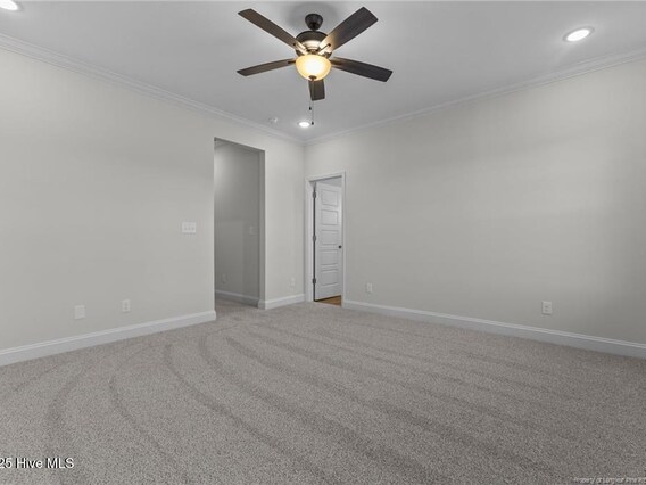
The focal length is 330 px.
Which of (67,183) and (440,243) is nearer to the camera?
(67,183)

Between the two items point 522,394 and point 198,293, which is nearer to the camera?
point 522,394

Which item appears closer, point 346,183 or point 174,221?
point 174,221

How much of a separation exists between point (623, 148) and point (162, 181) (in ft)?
15.7

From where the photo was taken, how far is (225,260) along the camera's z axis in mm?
5976

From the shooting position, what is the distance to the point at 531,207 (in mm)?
3465

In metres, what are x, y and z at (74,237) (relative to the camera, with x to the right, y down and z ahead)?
(-2.43, -0.05, 3.27)

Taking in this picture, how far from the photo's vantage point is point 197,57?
311cm

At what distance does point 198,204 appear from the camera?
14.0ft

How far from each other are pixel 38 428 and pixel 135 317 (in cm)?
186

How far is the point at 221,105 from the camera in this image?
4212 millimetres

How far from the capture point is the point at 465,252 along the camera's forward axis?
396 cm

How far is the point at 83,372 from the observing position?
2.70 meters

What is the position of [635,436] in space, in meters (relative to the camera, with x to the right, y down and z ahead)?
(1.72, 1.06, 1.75)

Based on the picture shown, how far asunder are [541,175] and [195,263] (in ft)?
13.7

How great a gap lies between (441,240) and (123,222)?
374 cm

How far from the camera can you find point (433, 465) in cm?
156

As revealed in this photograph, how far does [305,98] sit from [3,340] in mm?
3773

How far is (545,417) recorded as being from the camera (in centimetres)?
196

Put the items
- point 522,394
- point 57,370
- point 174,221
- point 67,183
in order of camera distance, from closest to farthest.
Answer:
point 522,394
point 57,370
point 67,183
point 174,221

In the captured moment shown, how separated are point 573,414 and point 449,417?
0.77m

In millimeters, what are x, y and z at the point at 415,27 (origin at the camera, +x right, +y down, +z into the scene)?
(754, -1735, 2626)

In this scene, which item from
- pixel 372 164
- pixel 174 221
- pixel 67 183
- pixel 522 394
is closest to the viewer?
pixel 522 394
